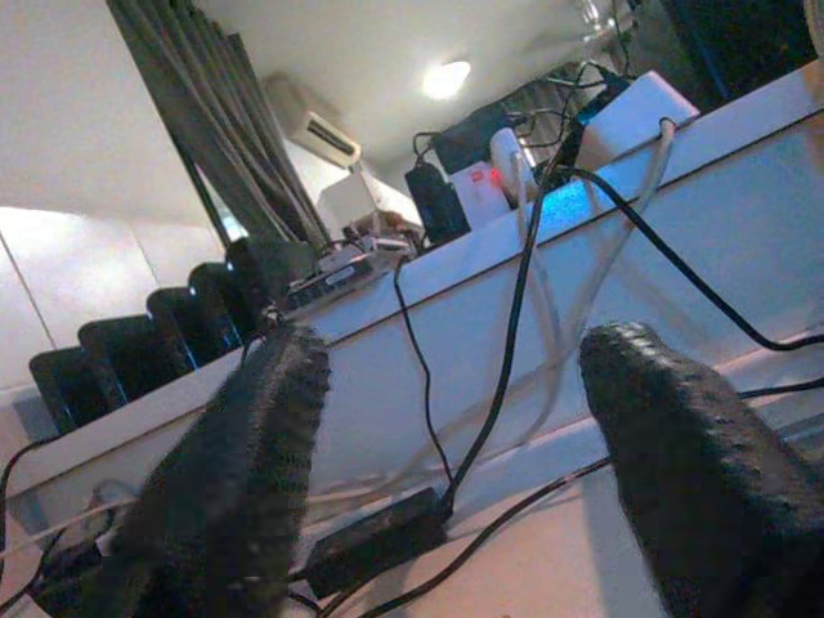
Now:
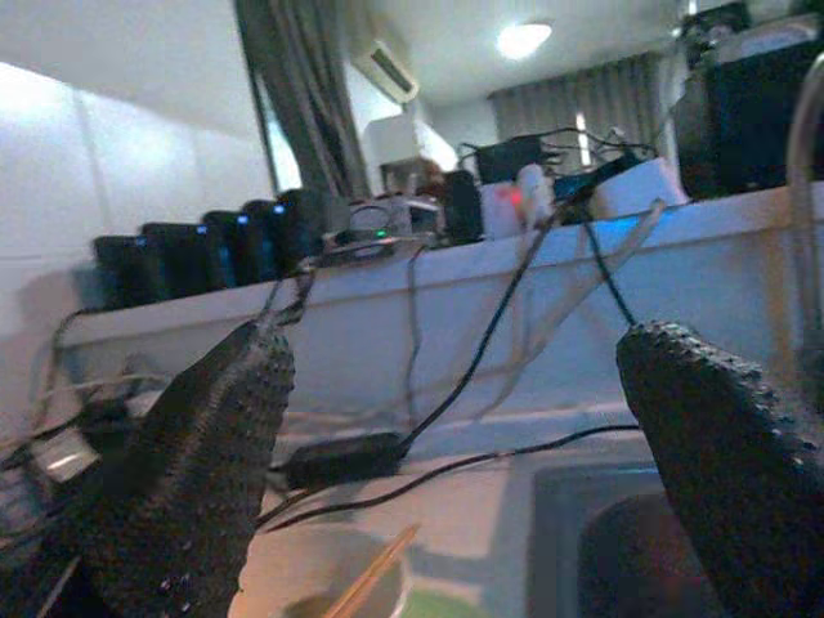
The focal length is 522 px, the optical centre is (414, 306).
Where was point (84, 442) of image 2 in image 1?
[41, 609]
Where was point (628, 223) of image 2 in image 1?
[640, 157]
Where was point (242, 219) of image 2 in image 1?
[191, 292]
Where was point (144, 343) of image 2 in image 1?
[109, 464]
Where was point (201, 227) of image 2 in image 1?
[147, 314]
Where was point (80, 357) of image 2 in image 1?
[35, 501]
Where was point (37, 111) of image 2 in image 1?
out of view
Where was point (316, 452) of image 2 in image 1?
[340, 541]
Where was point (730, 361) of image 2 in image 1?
on the gripper
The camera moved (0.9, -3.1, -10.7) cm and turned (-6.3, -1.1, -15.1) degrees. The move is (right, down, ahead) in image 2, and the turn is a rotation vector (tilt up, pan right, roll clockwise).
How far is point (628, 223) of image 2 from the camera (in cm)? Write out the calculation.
Match in image 1: (640, 157)
Lens distortion: small
Corrected for the turn = (640, 157) rotated by (6.3, 1.1, 15.1) degrees = (700, 161)
Parallax in x = 700 − 628 = 72 px
Pixels from centre = 700 − 414 = 286 px
Depth = (focal length × move right − pixels from centre × move ahead) ÷ parallax = (522 × 0.9 − 286 × (-10.7)) ÷ 72 = (469.8 − (-3060.2)) ÷ 72 = 3530 ÷ 72 = 49.0 cm
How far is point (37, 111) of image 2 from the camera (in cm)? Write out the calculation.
Match in image 1: out of view, so can't triangulate
Estimated depth ≈ 77.2 cm
